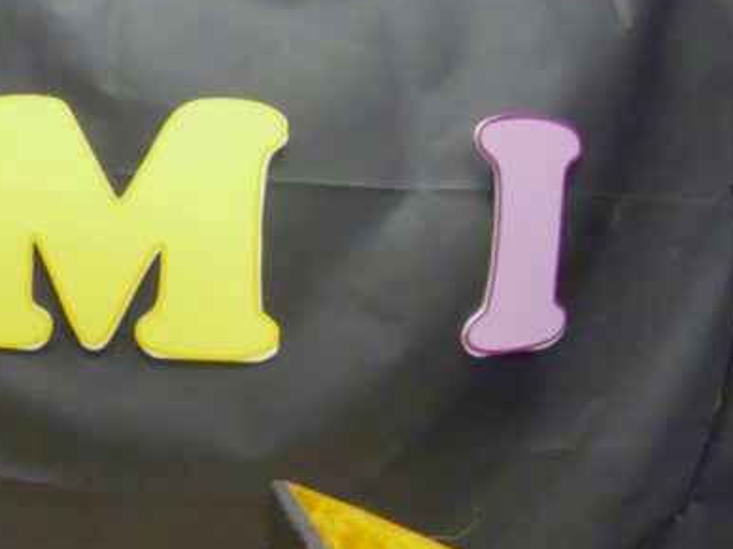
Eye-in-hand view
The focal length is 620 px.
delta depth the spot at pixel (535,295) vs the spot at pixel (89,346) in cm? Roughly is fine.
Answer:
17
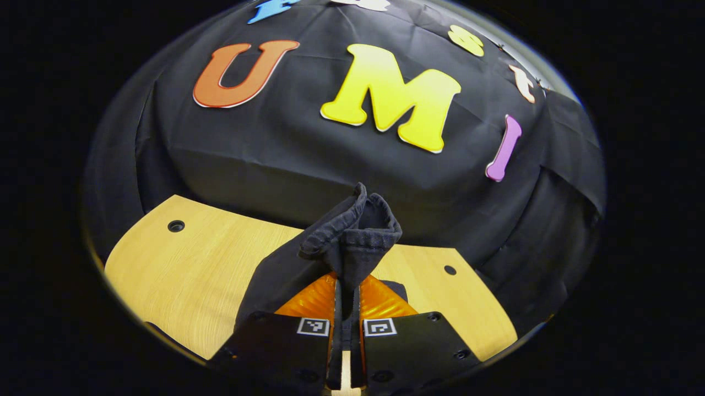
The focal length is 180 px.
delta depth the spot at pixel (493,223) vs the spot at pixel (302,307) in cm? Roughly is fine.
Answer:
54
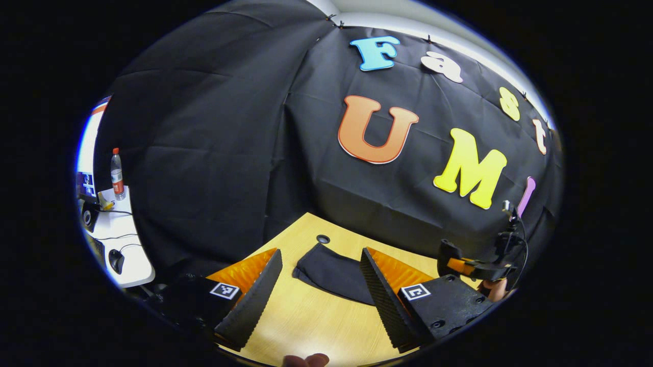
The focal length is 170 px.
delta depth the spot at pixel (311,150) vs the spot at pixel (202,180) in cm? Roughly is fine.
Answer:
17
